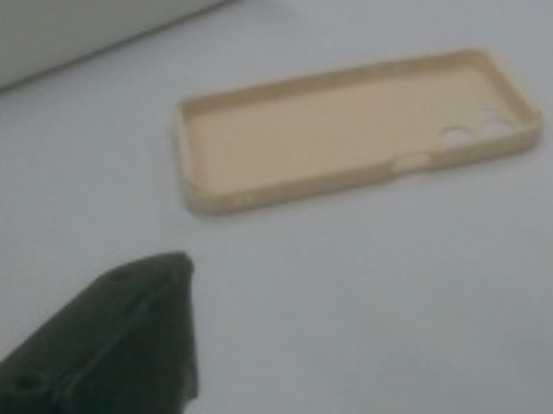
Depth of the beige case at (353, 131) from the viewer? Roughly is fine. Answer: The camera is 326 mm from the beige case at (353, 131).
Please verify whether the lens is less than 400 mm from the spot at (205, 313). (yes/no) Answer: yes
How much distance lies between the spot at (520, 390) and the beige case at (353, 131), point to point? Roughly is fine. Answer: 156 mm or so.
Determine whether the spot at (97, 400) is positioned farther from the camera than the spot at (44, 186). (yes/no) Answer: no
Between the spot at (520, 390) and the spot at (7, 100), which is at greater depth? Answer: Farther: the spot at (7, 100)
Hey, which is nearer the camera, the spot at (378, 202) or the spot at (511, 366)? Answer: The spot at (511, 366) is closer.
